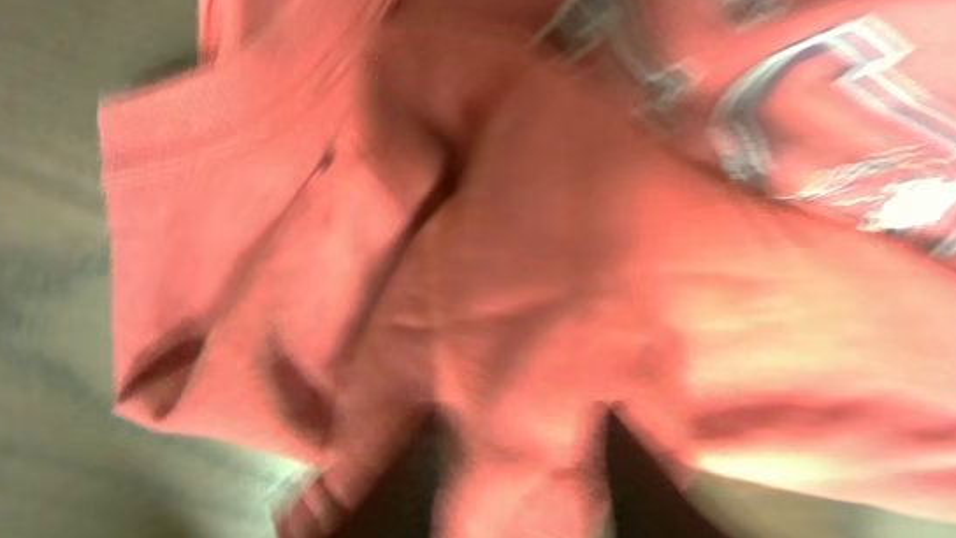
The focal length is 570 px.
what correction lines the end effector up with the T-shirt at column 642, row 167? horizontal and vertical -> The offset is 3.4 centimeters to the right and 1.9 centimeters up.
how far is the T-shirt in front of gripper along the direction its pointing -> Roughly 7.6 centimeters.
